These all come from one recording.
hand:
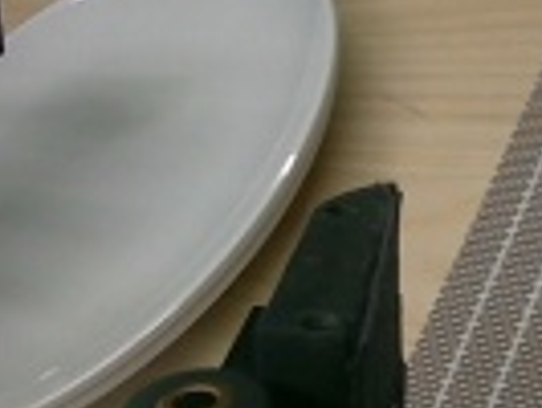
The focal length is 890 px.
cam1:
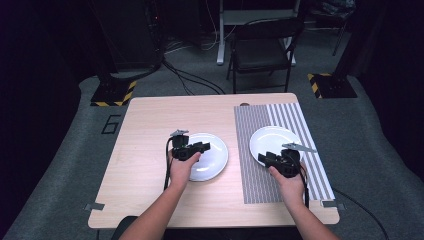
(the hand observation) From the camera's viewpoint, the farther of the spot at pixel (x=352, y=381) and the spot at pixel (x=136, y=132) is the spot at pixel (x=136, y=132).
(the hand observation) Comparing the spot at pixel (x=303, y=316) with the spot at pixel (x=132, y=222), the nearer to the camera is the spot at pixel (x=303, y=316).
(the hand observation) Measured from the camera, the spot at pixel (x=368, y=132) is 269 millimetres away.
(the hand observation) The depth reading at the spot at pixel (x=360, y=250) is 90 millimetres.
